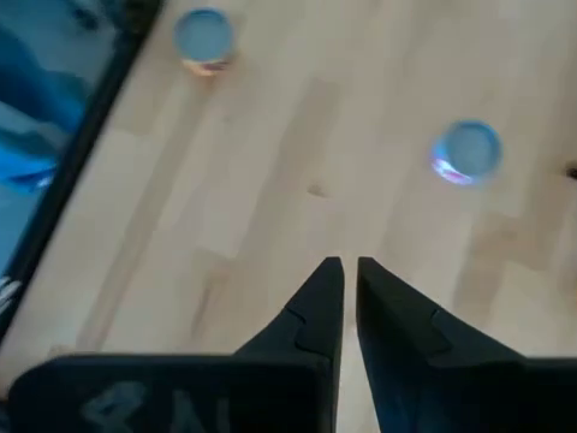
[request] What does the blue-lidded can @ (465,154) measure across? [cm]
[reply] 7.3
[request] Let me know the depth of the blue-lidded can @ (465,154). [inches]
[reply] 16.5
